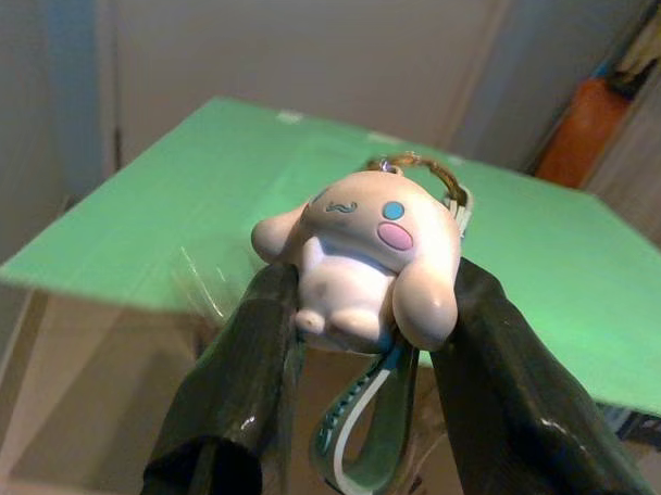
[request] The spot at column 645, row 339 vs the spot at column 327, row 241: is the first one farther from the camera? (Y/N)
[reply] Y
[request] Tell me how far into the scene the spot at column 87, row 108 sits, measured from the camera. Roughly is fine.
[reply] 935 mm
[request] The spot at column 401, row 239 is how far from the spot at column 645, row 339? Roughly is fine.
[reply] 403 mm
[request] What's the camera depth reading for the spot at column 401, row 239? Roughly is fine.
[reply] 86 mm
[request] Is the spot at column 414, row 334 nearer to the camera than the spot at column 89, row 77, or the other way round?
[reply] The spot at column 414, row 334
